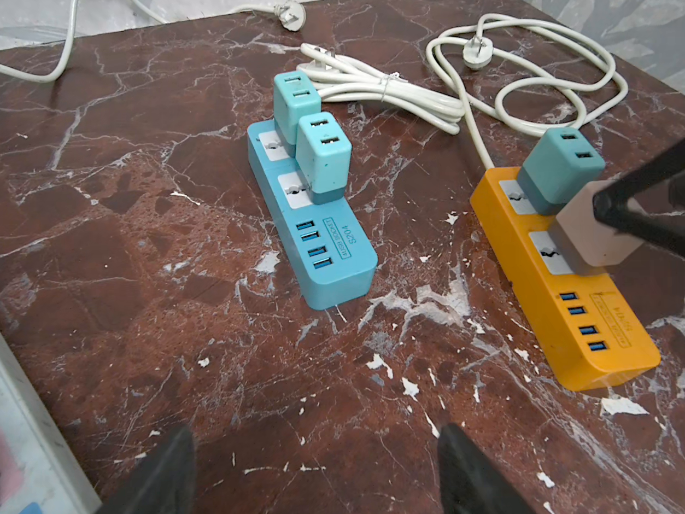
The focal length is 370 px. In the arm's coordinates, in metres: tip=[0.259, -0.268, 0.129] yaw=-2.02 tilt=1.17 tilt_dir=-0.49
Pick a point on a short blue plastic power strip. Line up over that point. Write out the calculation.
Short blue plastic power strip: pixel (326, 243)
Going straight down, the gripper lands at: (294, 503)
Offset right in the picture ≈ 0.016 m
Offset up in the picture ≈ 0.132 m
Picture right, in the arm's axes = (cos(yaw), sin(yaw)) = (cos(-2.02), sin(-2.02)) = (-0.434, -0.901)
Picture up, in the arm's axes = (-sin(yaw), cos(yaw)) = (0.901, -0.434)
Move = offset right × picture right + offset up × picture up = 0.016 × (-0.434, -0.901) + 0.132 × (0.901, -0.434) = (0.112, -0.072) m
Target = tip + move = (0.259, -0.268) + (0.112, -0.072) = (0.371, -0.340) m
Length of the move = √(0.112² + (-0.072)²) = 0.133 m
Lined up to begin with (within 0.02 m)? 0.133 ≥ 0.02, so no
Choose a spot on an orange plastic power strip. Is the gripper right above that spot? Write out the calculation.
Orange plastic power strip: pixel (596, 343)
Going straight down, the gripper lands at: (294, 503)
Offset right in the picture ≈ 0.179 m
Offset up in the picture ≈ 0.072 m
Picture right, in the arm's axes = (cos(yaw), sin(yaw)) = (cos(-2.02), sin(-2.02)) = (-0.434, -0.901)
Picture up, in the arm's axes = (-sin(yaw), cos(yaw)) = (0.901, -0.434)
Move = offset right × picture right + offset up × picture up = 0.179 × (-0.434, -0.901) + 0.072 × (0.901, -0.434) = (-0.013, -0.193) m
Target = tip + move = (0.259, -0.268) + (-0.013, -0.193) = (0.246, -0.461) m
Length of the move = √((-0.013)² + (-0.193)²) = 0.193 m
Lined up (within 0.02 m)? 0.193 ≥ 0.02, so no
